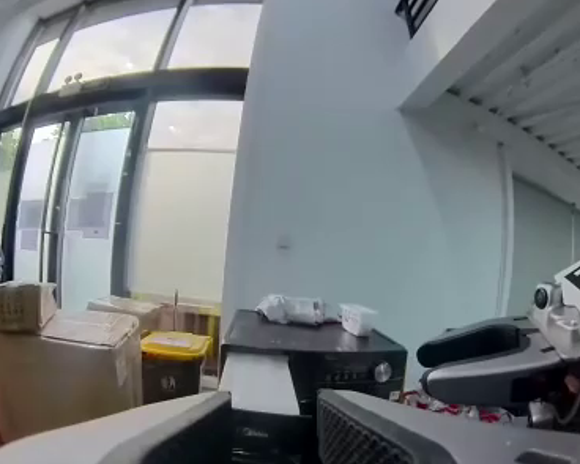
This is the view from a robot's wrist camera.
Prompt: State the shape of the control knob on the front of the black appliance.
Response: The knob is round.

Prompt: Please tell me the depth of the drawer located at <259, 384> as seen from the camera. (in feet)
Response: 1.5 ft

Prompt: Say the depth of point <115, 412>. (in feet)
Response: 1.6 ft

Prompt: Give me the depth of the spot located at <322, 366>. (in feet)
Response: 2.0 ft

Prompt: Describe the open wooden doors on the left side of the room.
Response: The doors on the left are glass with dark frames, not wooden.

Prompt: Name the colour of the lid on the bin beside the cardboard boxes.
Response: Yellow

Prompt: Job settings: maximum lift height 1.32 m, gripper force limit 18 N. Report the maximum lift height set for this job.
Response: The maximum lift height is 1.32 m.

